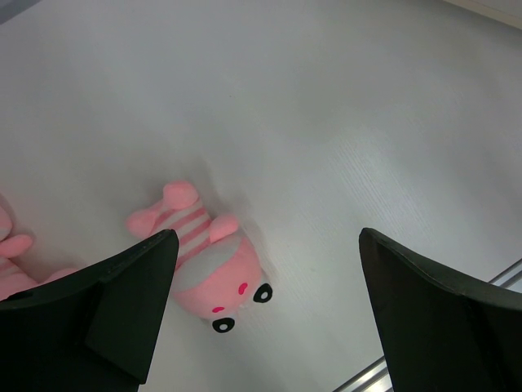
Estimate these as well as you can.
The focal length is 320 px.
Query: To slide the pink striped toy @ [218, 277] horizontally in the image until it touches the plush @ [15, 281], which way does the pink striped toy move, left or right?
Result: Left
Query: If this image were projected onto a thin translucent screen, which side of the pink striped toy would the plush seem to be on, right or left, to someone standing behind the screen?
Result: Right
